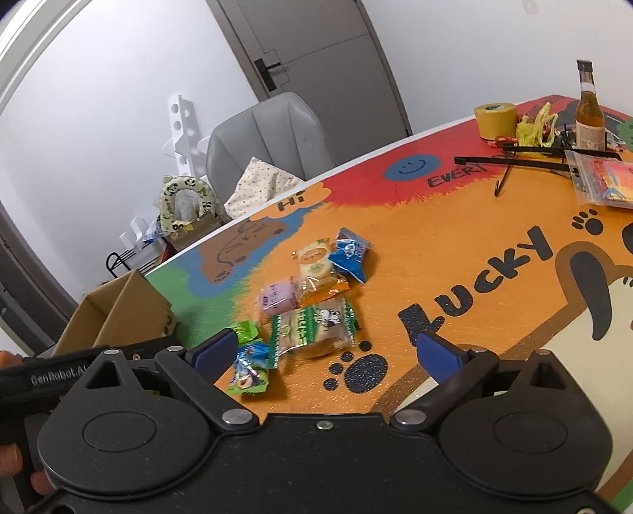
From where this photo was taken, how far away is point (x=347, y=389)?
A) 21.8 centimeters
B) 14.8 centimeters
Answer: A)
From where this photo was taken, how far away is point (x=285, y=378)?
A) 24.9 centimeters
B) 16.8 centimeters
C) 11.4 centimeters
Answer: A)
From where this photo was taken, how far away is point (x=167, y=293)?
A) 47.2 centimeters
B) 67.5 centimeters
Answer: A)
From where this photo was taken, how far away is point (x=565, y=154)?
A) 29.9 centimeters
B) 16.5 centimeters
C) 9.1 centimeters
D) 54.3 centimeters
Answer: A)
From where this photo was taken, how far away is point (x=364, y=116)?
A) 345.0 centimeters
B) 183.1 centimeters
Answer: B)
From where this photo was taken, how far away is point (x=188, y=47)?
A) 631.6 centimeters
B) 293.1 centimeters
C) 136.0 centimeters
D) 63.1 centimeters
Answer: C)
